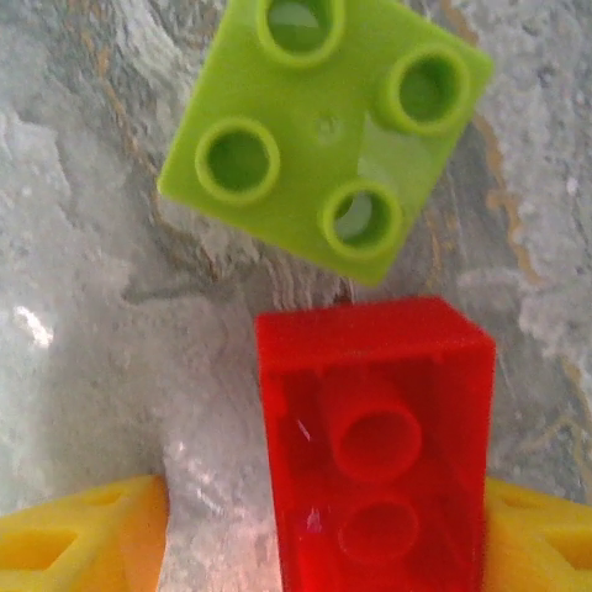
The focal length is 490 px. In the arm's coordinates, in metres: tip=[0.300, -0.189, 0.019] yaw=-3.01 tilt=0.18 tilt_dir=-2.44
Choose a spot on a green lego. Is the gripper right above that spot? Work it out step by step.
Green lego: pixel (326, 117)
Going straight down, the gripper lands at: (291, 478)
Offset right in the picture ≈ 0.002 m
Offset up in the picture ≈ 0.065 m
Picture right, in the arm's axes = (cos(yaw), sin(yaw)) = (cos(-3.01), sin(-3.01)) = (-0.991, -0.131)
Picture up, in the arm's axes = (-sin(yaw), cos(yaw)) = (0.131, -0.991)
Move = offset right × picture right + offset up × picture up = 0.002 × (-0.991, -0.131) + 0.065 × (0.131, -0.991) = (0.007, -0.065) m
Target = tip + move = (0.300, -0.189) + (0.007, -0.065) = (0.307, -0.254) m
Length of the move = √(0.007² + (-0.065)²) = 0.065 m
Lined up (within 0.02 m)? 0.065 ≥ 0.02, so no
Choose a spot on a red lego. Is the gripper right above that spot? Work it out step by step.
Red lego: pixel (379, 389)
Going straight down, the gripper lands at: (291, 478)
Offset right in the picture ≈ 0.008 m
Offset up in the picture ≈ 0.031 m
Picture right, in the arm's axes = (cos(yaw), sin(yaw)) = (cos(-3.01), sin(-3.01)) = (-0.991, -0.131)
Picture up, in the arm's axes = (-sin(yaw), cos(yaw)) = (0.131, -0.991)
Move = offset right × picture right + offset up × picture up = 0.008 × (-0.991, -0.131) + 0.031 × (0.131, -0.991) = (-0.004, -0.032) m
Target = tip + move = (0.300, -0.189) + (-0.004, -0.032) = (0.296, -0.221) m
Length of the move = √((-0.004)² + (-0.032)²) = 0.032 m
Lined up (within 0.02 m)? 0.032 ≥ 0.02, so no
